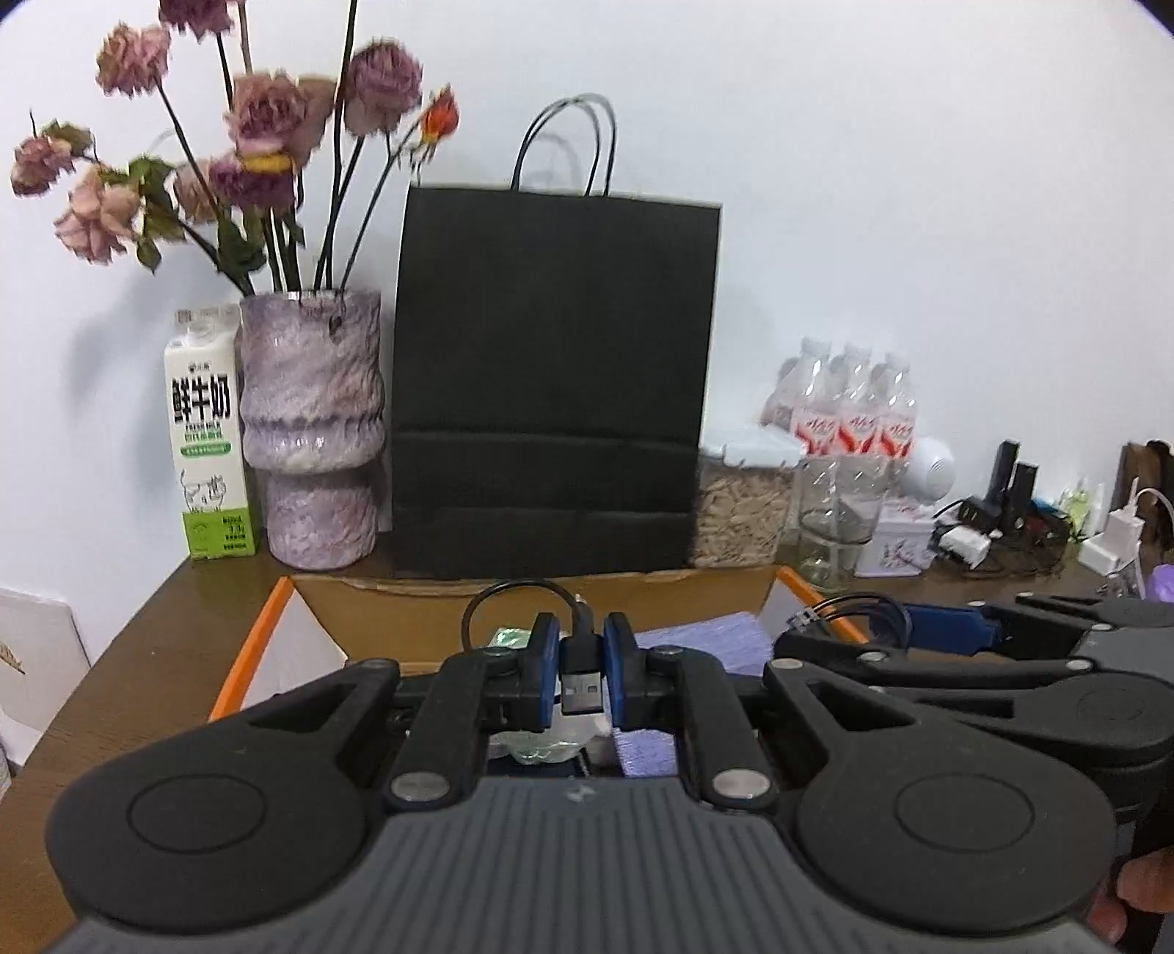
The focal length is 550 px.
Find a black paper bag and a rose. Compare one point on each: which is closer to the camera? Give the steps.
Black paper bag: pixel (552, 336), depth ≈ 41.7 cm
Rose: pixel (385, 78), depth ≈ 26.5 cm
Compare the depths: 26.5 < 41.7
Closer to the camera: rose
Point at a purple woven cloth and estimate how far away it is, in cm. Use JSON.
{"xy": [735, 637], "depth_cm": 29.1}
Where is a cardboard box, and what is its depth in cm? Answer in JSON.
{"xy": [315, 624], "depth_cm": 30.5}
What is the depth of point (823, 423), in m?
0.531
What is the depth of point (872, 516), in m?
0.493
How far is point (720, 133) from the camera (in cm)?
46.9
